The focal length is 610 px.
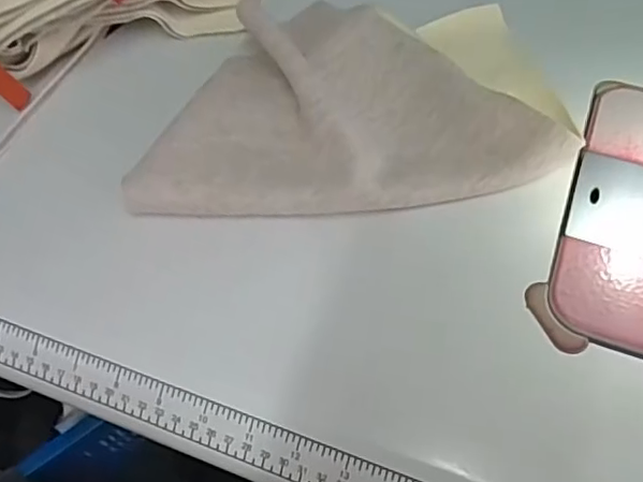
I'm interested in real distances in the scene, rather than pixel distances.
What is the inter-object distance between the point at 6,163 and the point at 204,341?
0.175 meters

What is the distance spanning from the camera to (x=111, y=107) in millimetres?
416

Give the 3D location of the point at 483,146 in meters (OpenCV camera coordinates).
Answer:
(0.095, -0.055, 0.352)

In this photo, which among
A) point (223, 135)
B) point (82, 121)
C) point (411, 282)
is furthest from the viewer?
point (82, 121)

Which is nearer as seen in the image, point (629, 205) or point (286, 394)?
point (286, 394)

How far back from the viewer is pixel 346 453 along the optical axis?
0.285 meters

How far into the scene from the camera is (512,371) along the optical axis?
30.1cm

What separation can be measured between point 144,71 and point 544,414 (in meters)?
0.336

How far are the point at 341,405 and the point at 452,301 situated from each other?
0.260 ft

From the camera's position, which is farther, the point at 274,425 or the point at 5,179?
the point at 5,179

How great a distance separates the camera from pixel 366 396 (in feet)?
0.969

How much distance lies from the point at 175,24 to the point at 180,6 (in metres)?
0.012

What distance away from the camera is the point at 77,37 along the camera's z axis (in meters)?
0.413

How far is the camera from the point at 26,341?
0.326 m

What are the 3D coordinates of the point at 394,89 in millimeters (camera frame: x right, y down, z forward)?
(45, -94, 377)

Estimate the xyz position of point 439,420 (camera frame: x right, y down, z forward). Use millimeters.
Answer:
(57, 87, 290)

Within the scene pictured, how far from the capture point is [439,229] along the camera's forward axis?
0.334 m

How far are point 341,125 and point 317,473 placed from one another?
186 millimetres

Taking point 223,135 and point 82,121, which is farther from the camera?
point 82,121

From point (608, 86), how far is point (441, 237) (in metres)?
0.163

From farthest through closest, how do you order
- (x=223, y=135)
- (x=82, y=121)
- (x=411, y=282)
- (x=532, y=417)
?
(x=82, y=121)
(x=223, y=135)
(x=411, y=282)
(x=532, y=417)

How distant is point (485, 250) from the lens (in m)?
0.328

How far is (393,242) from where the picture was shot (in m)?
0.329
